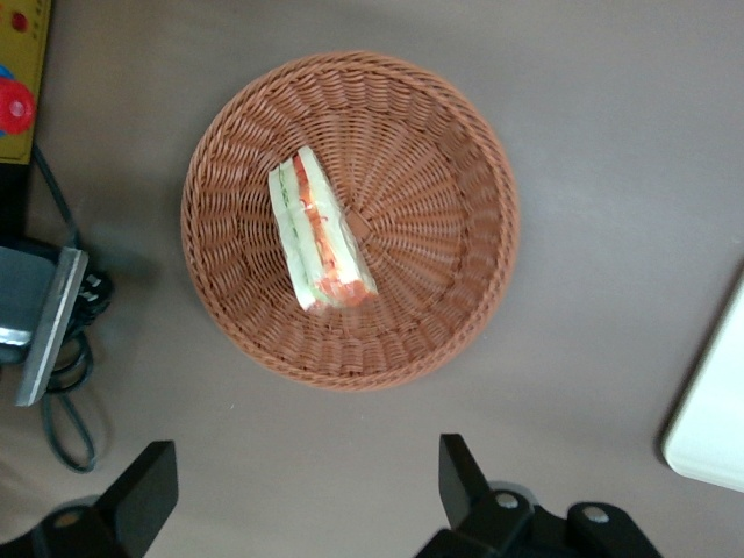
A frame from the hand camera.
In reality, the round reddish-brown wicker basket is 292 mm wide.
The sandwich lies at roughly 344 mm from the camera.
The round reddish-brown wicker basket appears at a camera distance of 437 mm.
